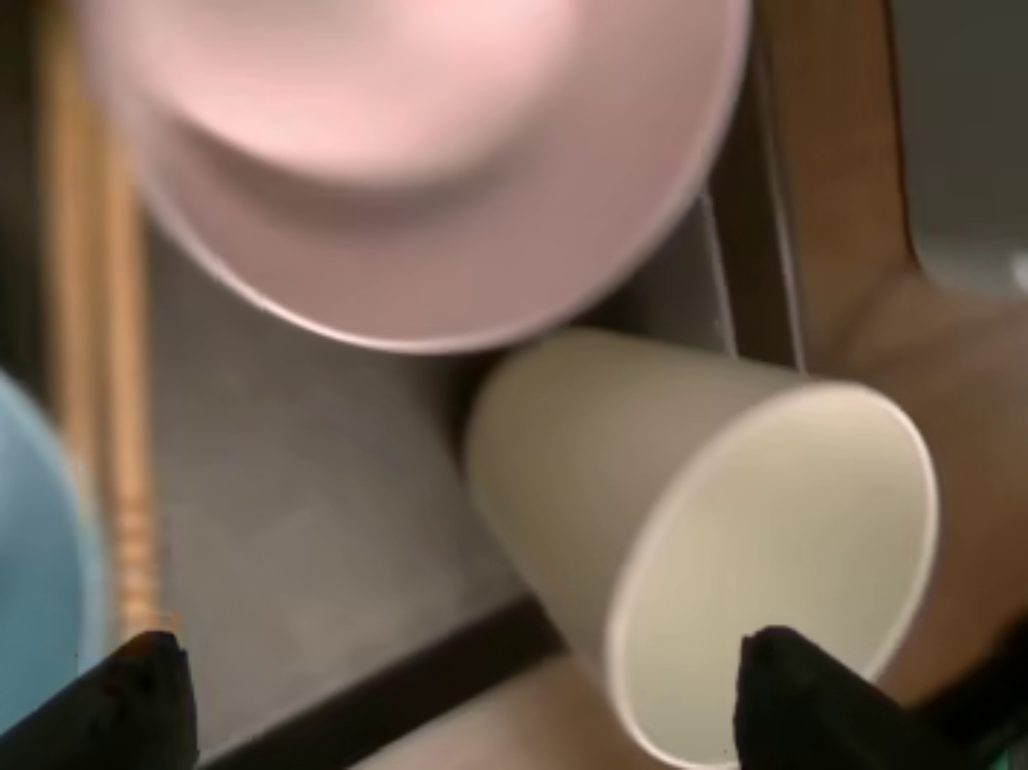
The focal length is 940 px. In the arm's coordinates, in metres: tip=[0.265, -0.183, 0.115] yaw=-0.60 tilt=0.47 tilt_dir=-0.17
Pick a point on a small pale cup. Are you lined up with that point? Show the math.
Small pale cup: pixel (710, 545)
Going straight down, the gripper lands at: (210, 364)
Gap right in the image: about 0.098 m
Gap up in the image: about -0.039 m
Image right, in the arm's axes = (cos(yaw), sin(yaw)) = (cos(-0.60), sin(-0.60)) = (0.825, -0.565)
Image up, in the arm's axes = (-sin(yaw), cos(yaw)) = (0.565, 0.825)
Move = gap right * image right + gap up * image up = 0.098 * (0.825, -0.565) + (-0.039) * (0.565, 0.825) = (0.059, -0.088) m
Target = tip + move = (0.265, -0.183) + (0.059, -0.088) = (0.324, -0.271) m
Distance to move = sqrt(0.059^2 + (-0.088)^2) = 0.106 m
Lined up (within 0.02 m)? 0.106 >= 0.02, so no
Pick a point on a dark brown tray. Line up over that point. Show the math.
Dark brown tray: pixel (273, 519)
Going straight down, the gripper lands at: (210, 364)
Gap right in the image: about 0.013 m
Gap up in the image: about -0.040 m
Image right, in the arm's axes = (cos(yaw), sin(yaw)) = (cos(-0.60), sin(-0.60)) = (0.825, -0.565)
Image up, in the arm's axes = (-sin(yaw), cos(yaw)) = (0.565, 0.825)
Move = gap right * image right + gap up * image up = 0.013 * (0.825, -0.565) + (-0.040) * (0.565, 0.825) = (-0.012, -0.040) m
Target = tip + move = (0.265, -0.183) + (-0.012, -0.040) = (0.253, -0.223) m
Distance to move = sqrt((-0.012)^2 + (-0.040)^2) = 0.042 m
Lined up to begin with (within 0.02 m)? 0.042 >= 0.02, so no
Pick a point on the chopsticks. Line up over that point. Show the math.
Chopsticks: pixel (88, 345)
Going straight down, the gripper lands at: (210, 364)
Gap right in the image: about -0.025 m
Gap up in the image: about 0.006 m
Image right, in the arm's axes = (cos(yaw), sin(yaw)) = (cos(-0.60), sin(-0.60)) = (0.825, -0.565)
Image up, in the arm's axes = (-sin(yaw), cos(yaw)) = (0.565, 0.825)
Move = gap right * image right + gap up * image up = -0.025 * (0.825, -0.565) + 0.006 * (0.565, 0.825) = (-0.017, 0.019) m
Target = tip + move = (0.265, -0.183) + (-0.017, 0.019) = (0.248, -0.164) m
Distance to move = sqrt((-0.017)^2 + 0.019^2) = 0.025 m
Lined up to begin with (within 0.02 m)? 0.025 >= 0.02, so no
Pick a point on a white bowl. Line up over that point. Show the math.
White bowl: pixel (403, 59)
Going straight down, the gripper lands at: (210, 364)
Gap right in the image: about 0.044 m
Gap up in the image: about 0.064 m
Image right, in the arm's axes = (cos(yaw), sin(yaw)) = (cos(-0.60), sin(-0.60)) = (0.825, -0.565)
Image up, in the arm's axes = (-sin(yaw), cos(yaw)) = (0.565, 0.825)
Move = gap right * image right + gap up * image up = 0.044 * (0.825, -0.565) + 0.064 * (0.565, 0.825) = (0.072, 0.028) m
Target = tip + move = (0.265, -0.183) + (0.072, 0.028) = (0.337, -0.155) m
Distance to move = sqrt(0.072^2 + 0.028^2) = 0.077 m
Lined up to begin with (within 0.02 m)? 0.077 >= 0.02, so no
